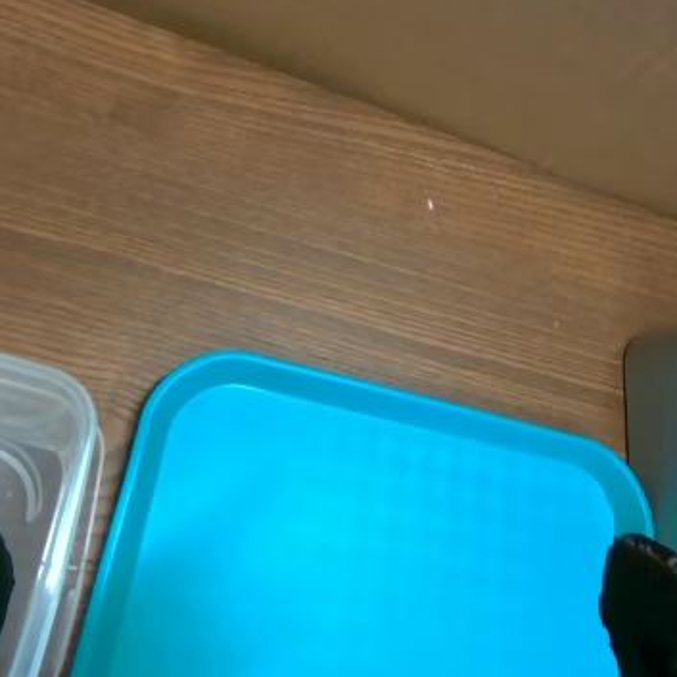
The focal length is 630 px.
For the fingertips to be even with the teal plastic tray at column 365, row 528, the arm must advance 7 in.
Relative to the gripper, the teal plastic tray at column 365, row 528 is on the right.
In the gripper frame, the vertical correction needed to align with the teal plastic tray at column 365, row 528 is 6 in down.
